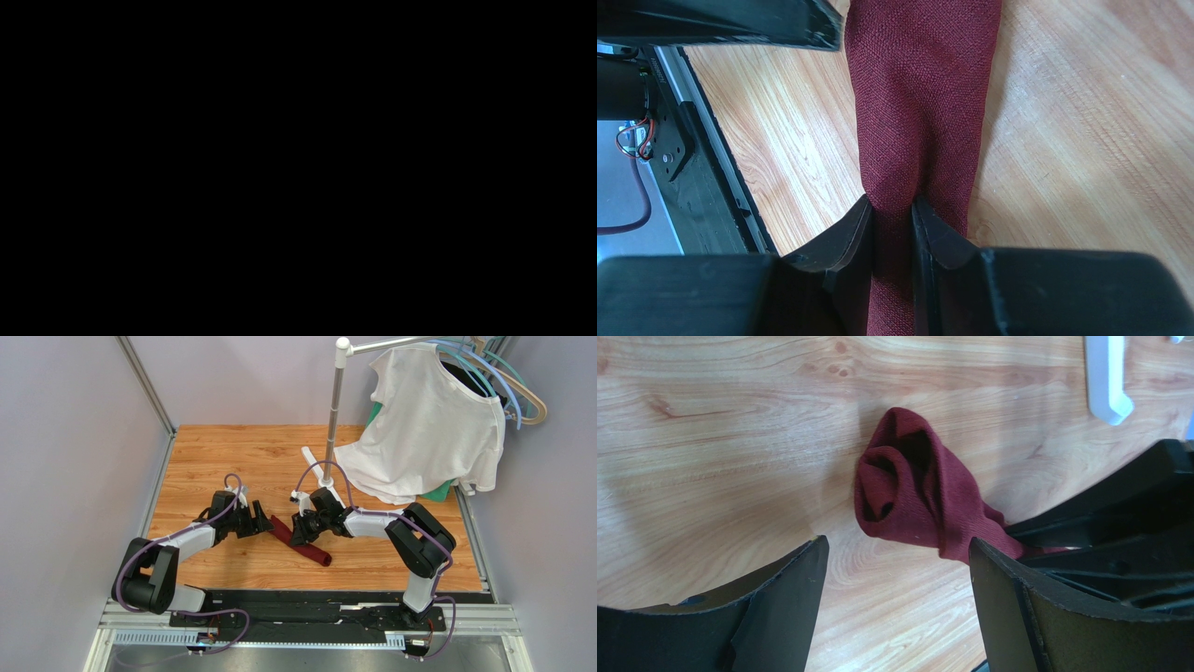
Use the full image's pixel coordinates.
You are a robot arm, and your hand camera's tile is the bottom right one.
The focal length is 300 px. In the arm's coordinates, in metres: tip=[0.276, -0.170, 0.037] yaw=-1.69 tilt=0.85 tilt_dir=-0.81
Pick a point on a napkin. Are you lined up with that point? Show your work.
Napkin: pixel (905, 490)
Spot straight below the gripper: (895, 544)
Offset right in the image ≈ 0.004 m
Offset up in the image ≈ 0.028 m
Image right, in the arm's axes = (cos(yaw), sin(yaw)) = (cos(-1.69), sin(-1.69)) = (-0.119, -0.993)
Image up, in the arm's axes = (-sin(yaw), cos(yaw)) = (0.993, -0.119)
Move = offset right * image right + offset up * image up = 0.004 * (-0.119, -0.993) + 0.028 * (0.993, -0.119) = (0.027, -0.007) m
Goal = tip + move = (0.276, -0.170) + (0.027, -0.007) = (0.303, -0.177) m
Length of the move = sqrt(0.027^2 + (-0.007)^2) = 0.028 m
Lined up (within 0.02 m)? 0.028 >= 0.02, so no
